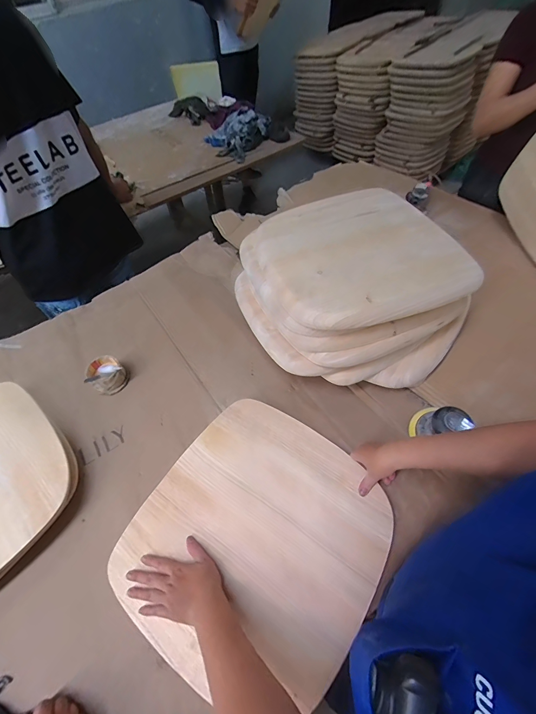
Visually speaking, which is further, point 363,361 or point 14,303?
point 14,303

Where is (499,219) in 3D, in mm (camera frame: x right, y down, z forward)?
(737, -436, 1042)

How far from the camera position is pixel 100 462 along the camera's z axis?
73.1cm

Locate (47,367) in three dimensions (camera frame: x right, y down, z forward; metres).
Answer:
(-0.599, 0.027, 0.890)

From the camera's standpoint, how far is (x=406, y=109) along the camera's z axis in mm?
2057

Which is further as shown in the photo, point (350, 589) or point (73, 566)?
point (73, 566)

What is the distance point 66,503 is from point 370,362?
685 mm

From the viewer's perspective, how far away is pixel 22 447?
692mm

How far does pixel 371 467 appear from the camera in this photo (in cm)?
58.5

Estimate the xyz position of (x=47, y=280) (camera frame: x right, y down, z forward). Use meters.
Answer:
(-0.670, -0.233, 0.998)

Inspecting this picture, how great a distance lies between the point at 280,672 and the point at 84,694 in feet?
1.031

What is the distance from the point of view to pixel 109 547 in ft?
2.082

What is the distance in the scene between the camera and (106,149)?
1.684 metres

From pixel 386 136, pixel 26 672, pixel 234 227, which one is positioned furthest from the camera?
pixel 386 136

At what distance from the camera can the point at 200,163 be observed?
1.537m

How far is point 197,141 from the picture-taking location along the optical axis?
1.663 m

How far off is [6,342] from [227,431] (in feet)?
2.450

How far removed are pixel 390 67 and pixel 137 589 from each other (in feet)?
8.582

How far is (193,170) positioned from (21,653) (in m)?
1.586

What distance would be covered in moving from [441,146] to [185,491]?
2.734 meters

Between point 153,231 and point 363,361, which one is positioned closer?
point 363,361

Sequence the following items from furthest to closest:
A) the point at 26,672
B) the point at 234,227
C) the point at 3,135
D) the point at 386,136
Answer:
1. the point at 386,136
2. the point at 234,227
3. the point at 3,135
4. the point at 26,672

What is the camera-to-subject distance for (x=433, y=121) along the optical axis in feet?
6.788
